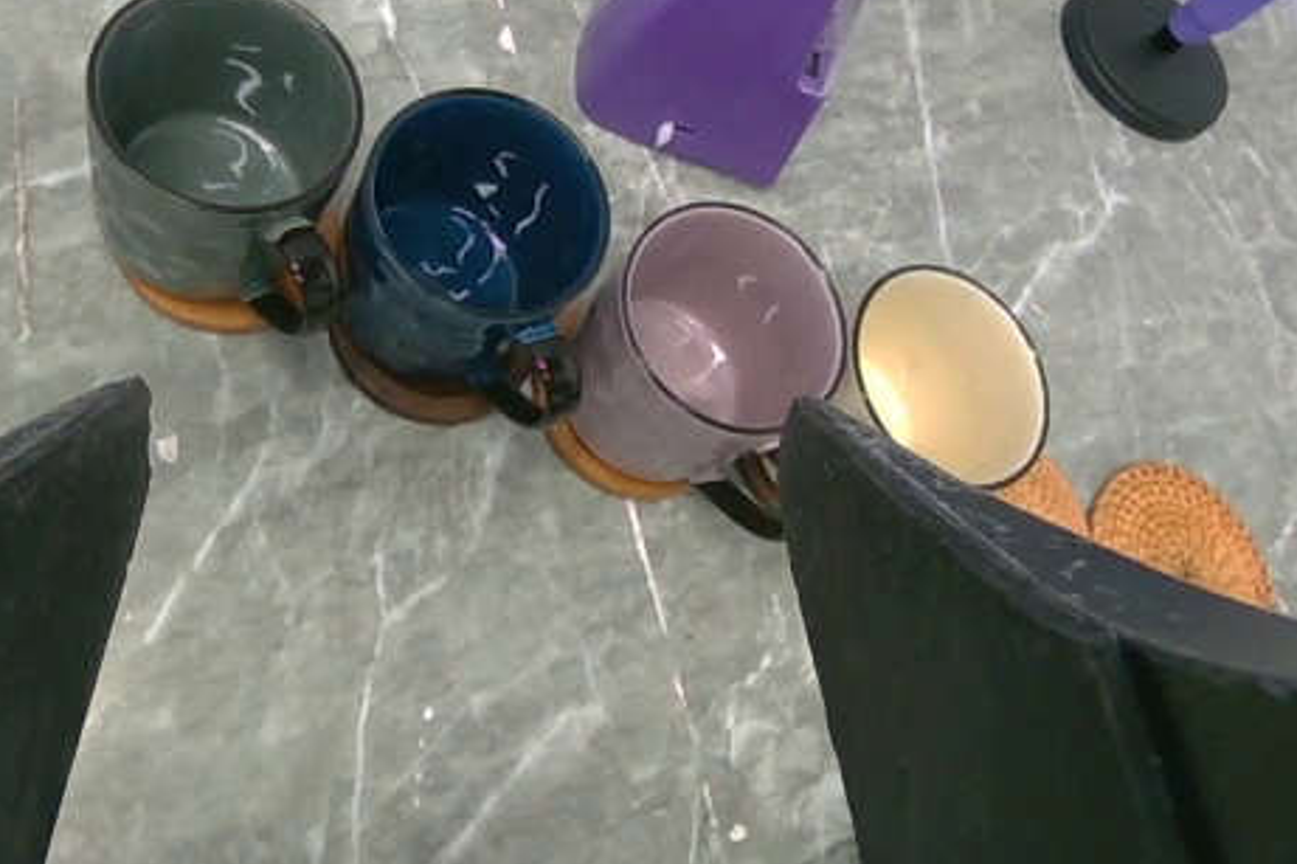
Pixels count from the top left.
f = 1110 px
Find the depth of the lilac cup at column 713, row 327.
I'd estimate 18.0 in.
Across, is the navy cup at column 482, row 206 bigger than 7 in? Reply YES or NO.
NO
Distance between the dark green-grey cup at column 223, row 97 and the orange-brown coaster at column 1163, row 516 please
Looks like 19.0 in.
